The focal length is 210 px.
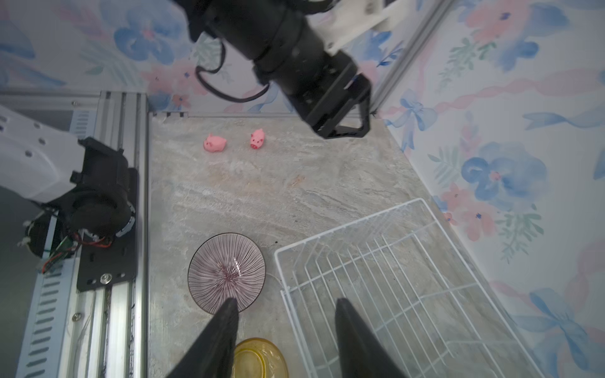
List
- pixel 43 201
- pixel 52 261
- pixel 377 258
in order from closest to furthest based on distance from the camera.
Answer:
pixel 43 201, pixel 52 261, pixel 377 258

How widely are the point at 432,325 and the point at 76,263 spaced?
637mm

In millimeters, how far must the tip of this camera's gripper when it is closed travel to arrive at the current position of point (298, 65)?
186

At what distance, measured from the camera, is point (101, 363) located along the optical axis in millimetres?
277

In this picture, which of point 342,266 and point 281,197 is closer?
point 342,266

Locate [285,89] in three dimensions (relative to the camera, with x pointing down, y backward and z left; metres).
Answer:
(-0.094, -0.216, 0.002)

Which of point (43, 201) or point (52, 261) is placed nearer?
point (43, 201)

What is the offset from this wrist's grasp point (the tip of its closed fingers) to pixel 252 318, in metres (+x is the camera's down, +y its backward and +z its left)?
(0.149, -0.254, 0.054)

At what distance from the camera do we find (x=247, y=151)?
1.698 feet

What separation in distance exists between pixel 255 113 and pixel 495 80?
1.957ft

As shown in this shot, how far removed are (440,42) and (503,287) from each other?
1.989 ft

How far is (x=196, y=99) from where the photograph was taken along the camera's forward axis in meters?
0.563

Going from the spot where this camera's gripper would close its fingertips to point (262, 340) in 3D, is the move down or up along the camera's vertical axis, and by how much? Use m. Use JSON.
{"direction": "down", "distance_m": 0.171}

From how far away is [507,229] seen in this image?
490 millimetres

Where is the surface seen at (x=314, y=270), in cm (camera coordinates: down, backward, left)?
(14.9, -41.5, -5.4)

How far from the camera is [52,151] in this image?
0.724ft

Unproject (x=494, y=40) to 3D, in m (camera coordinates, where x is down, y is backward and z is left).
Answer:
(-0.315, -0.481, -0.473)

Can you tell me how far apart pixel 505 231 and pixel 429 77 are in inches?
16.75

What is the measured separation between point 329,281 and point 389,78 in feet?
2.086

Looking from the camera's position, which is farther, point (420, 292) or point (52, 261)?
point (420, 292)

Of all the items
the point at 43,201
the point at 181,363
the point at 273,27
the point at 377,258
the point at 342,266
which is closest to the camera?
the point at 181,363

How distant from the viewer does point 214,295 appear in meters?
0.346

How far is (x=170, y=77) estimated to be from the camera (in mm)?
499

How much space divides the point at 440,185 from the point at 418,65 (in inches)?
13.54

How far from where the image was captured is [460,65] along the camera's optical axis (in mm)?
543

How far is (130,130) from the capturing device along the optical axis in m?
0.458

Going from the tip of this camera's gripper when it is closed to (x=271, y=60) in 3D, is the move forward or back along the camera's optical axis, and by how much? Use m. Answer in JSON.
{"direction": "forward", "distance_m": 0.092}
